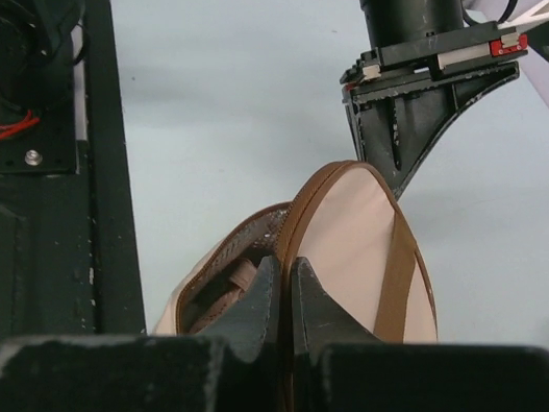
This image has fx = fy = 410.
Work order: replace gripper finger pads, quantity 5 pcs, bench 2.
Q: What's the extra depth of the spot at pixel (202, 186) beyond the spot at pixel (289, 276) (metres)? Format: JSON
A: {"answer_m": 0.315}
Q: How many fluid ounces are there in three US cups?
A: There are 24 US fluid ounces in three US cups.
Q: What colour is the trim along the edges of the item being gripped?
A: The trim is brown.
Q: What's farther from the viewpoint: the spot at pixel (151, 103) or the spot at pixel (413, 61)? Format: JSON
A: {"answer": "spot at pixel (151, 103)"}
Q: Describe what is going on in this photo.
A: A dark gripper is holding the edge of a light beige item with brown trim, which looks like an open bag, above a pale surface. Black mechanical equipment can be seen at the top right and along the left side, with some red wiring at the left.
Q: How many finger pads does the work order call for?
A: 5 pcs
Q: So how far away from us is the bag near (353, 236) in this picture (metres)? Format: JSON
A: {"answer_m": 0.188}
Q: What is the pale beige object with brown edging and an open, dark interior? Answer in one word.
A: Bag
